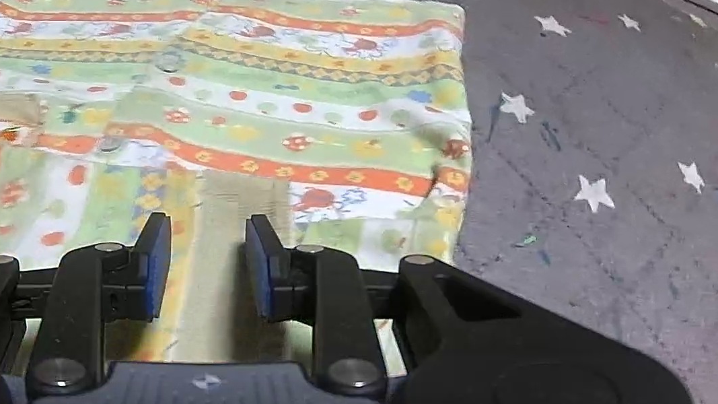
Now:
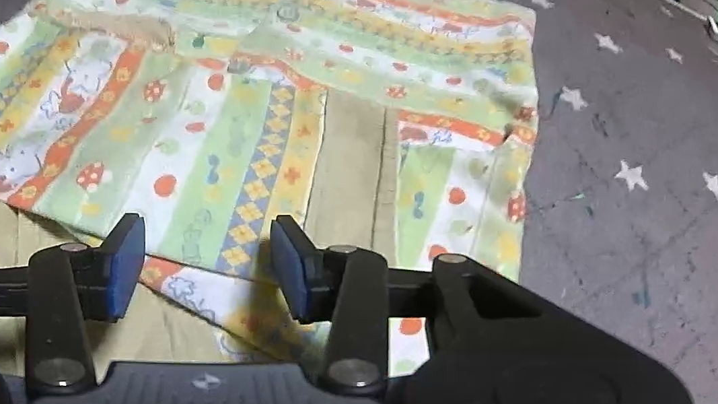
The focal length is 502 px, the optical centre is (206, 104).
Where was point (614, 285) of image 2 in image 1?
hidden
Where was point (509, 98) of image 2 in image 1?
[434, 130]
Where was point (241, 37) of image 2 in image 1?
[116, 102]
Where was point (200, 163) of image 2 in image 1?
hidden
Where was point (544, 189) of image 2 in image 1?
[486, 239]
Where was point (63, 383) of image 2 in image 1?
on the gripper
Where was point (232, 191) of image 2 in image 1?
hidden
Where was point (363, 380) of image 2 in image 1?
on the gripper
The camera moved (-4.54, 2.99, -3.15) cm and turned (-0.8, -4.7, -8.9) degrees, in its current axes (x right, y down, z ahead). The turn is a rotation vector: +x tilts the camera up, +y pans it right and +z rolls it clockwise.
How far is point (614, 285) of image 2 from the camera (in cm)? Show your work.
Match in image 1: hidden, so can't triangulate
Estimated depth ≈ 15.6 cm
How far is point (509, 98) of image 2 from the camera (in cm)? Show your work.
Match in image 1: (434, 130)
Lens distortion: too large to triangulate
Estimated depth ≈ 23.8 cm
